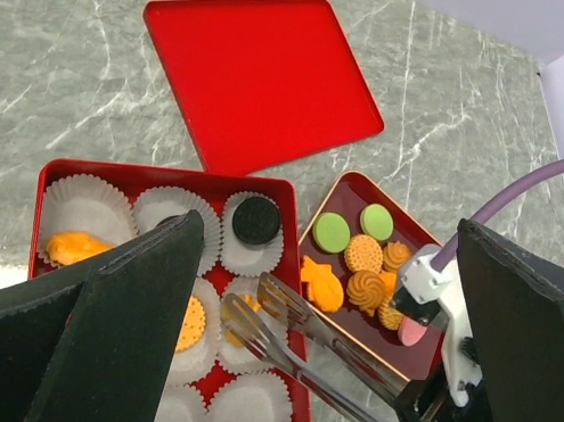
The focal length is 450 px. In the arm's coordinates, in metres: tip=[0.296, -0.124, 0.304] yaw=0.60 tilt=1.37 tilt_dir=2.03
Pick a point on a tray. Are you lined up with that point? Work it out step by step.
Tray: pixel (133, 179)
Where the gripper would land if it went straight down: (141, 315)
Error right in the image ≈ -0.033 m
Error up in the image ≈ 0.102 m
Image right, in the arm's axes = (cos(yaw), sin(yaw)) = (cos(0.60), sin(0.60)) = (0.825, 0.565)
Image up, in the arm's axes = (-sin(yaw), cos(yaw)) = (-0.565, 0.825)
Move = error right · image right + error up · image up = -0.033 · (0.825, 0.565) + 0.102 · (-0.565, 0.825) = (-0.085, 0.066) m
New position = tip + move = (0.296, -0.124) + (-0.085, 0.066) = (0.211, -0.058) m
Length of the move = √((-0.085)² + 0.066²) = 0.108 m
Lined up (within 0.02 m)? 0.108 ≥ 0.02, so no
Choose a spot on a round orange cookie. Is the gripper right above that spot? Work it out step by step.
Round orange cookie: pixel (397, 253)
Where the gripper would land if it went straight down: (141, 315)
Error right in the image ≈ 0.257 m
Error up in the image ≈ 0.091 m
Image right, in the arm's axes = (cos(yaw), sin(yaw)) = (cos(0.60), sin(0.60)) = (0.825, 0.565)
Image up, in the arm's axes = (-sin(yaw), cos(yaw)) = (-0.565, 0.825)
Move = error right · image right + error up · image up = 0.257 · (0.825, 0.565) + 0.091 · (-0.565, 0.825) = (0.161, 0.220) m
New position = tip + move = (0.296, -0.124) + (0.161, 0.220) = (0.457, 0.096) m
Length of the move = √(0.161² + 0.220²) = 0.273 m
Lined up (within 0.02 m)? 0.273 ≥ 0.02, so no
